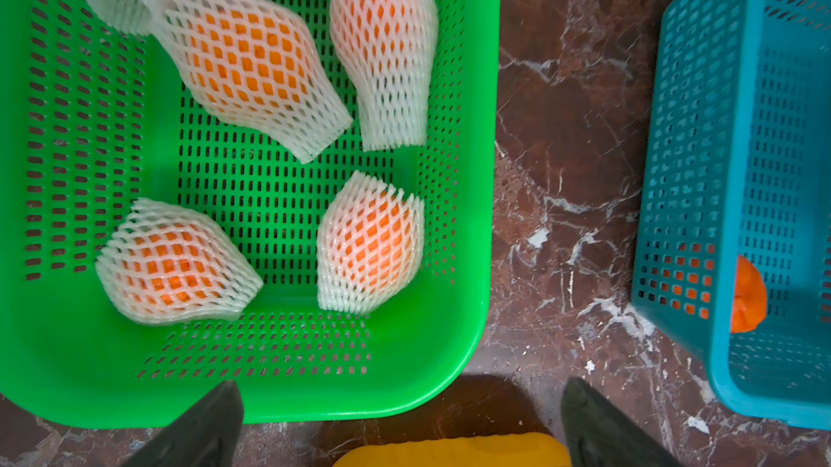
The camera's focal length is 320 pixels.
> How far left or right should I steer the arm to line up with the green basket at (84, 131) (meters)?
left by 0.192 m
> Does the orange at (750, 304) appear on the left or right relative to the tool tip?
right
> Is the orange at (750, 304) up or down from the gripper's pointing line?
down
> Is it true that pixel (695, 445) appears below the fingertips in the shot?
yes
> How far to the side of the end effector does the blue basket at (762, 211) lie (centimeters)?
right by 36.8 cm
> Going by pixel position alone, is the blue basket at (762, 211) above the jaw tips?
yes
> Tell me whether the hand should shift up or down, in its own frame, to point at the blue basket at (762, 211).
down
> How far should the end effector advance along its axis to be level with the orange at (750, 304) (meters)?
~0.122 m
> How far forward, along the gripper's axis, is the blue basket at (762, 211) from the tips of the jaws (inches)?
~9.0 in
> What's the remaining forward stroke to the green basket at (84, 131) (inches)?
~5.3 in
